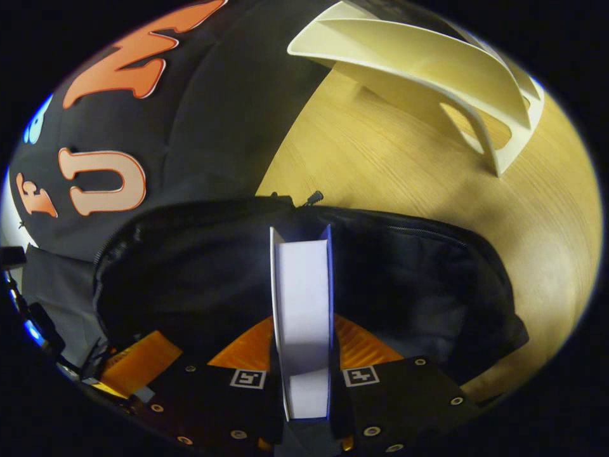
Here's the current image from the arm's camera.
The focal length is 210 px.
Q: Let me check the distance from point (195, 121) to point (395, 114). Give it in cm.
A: Around 42.8 cm.
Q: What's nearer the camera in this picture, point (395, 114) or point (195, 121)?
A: Point (395, 114).
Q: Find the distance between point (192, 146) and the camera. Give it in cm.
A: Around 43.1 cm.
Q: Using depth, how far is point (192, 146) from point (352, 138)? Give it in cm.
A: Around 39.3 cm.
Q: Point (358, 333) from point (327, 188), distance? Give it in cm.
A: Around 31.0 cm.
